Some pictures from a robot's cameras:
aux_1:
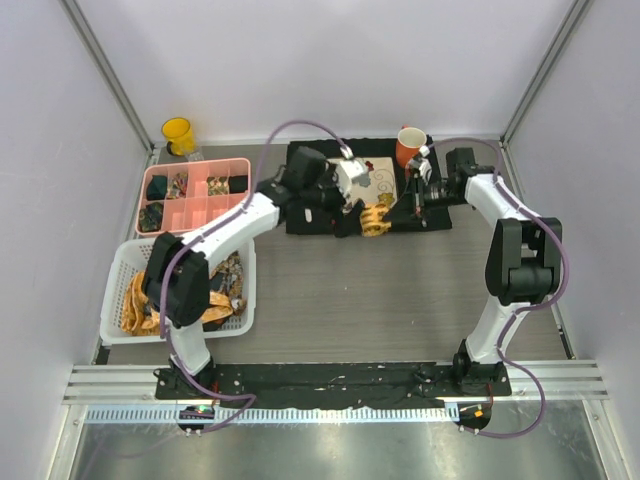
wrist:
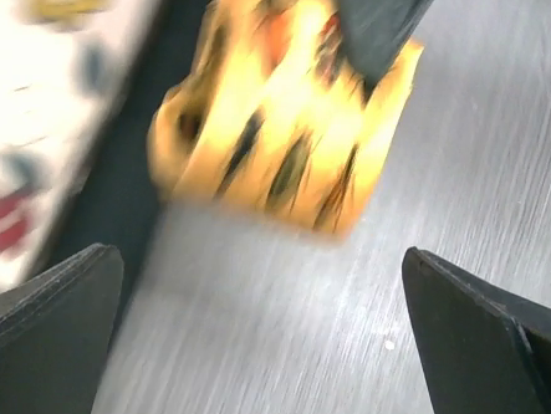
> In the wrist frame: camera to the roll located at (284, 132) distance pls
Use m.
Somewhere near 0.143 m.
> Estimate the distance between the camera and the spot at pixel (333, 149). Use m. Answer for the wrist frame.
0.148 m.
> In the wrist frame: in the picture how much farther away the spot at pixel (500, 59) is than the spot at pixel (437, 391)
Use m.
By about 0.222 m.
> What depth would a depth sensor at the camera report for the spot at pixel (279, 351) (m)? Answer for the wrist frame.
Approximately 0.303 m.
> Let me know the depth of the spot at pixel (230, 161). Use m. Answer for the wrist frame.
Depth: 0.142 m.
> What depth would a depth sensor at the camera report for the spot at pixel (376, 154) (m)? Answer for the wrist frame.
It's about 0.152 m away.
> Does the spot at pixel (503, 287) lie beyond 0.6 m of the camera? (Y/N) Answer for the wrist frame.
N
